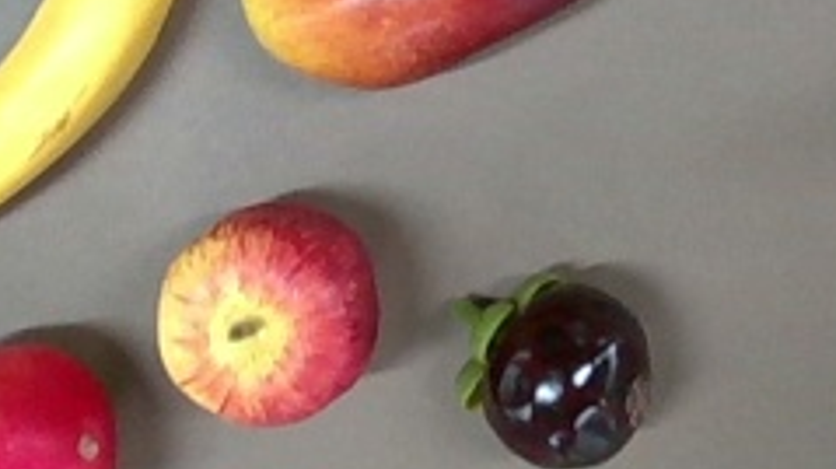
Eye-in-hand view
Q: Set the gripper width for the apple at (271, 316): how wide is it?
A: around 6.8 centimetres
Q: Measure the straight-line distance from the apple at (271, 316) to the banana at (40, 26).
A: around 12.7 centimetres
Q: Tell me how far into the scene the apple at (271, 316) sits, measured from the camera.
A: around 42.8 centimetres
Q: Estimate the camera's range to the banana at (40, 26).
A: around 45.3 centimetres
